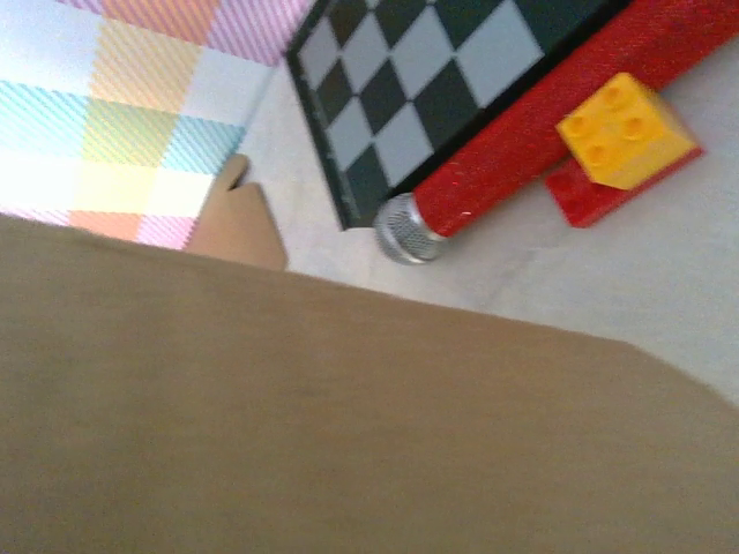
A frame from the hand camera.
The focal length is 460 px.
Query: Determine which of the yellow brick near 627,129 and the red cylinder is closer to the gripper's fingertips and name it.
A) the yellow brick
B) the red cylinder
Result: A) the yellow brick
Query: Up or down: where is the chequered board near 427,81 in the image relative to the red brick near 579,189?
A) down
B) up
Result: B) up
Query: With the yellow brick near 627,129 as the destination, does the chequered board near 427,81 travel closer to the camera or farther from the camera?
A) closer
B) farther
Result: A) closer
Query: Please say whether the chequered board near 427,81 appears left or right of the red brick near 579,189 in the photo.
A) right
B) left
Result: B) left
